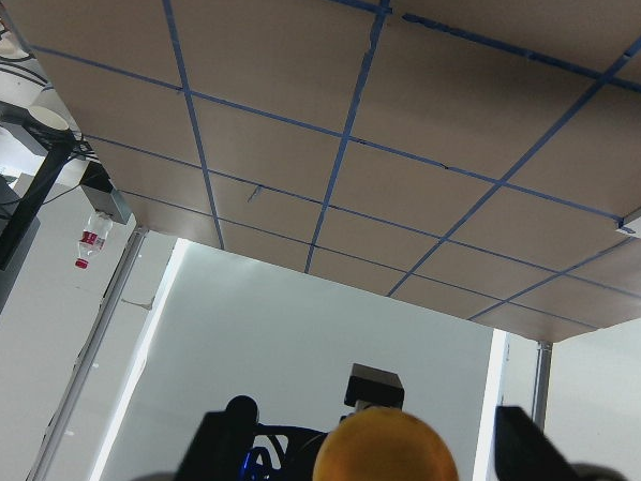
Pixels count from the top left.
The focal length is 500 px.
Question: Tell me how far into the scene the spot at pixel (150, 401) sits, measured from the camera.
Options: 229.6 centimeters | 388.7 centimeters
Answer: 229.6 centimeters

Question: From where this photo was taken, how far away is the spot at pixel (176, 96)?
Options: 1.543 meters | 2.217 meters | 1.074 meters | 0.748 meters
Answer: 0.748 meters

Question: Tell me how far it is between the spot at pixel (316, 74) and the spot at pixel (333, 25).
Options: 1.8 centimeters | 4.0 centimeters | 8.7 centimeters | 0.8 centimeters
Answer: 8.7 centimeters

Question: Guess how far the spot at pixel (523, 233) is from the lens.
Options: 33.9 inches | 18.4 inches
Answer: 33.9 inches

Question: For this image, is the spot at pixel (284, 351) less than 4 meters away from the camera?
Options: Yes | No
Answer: Yes

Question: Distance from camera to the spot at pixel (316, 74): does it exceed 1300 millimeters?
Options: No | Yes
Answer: No

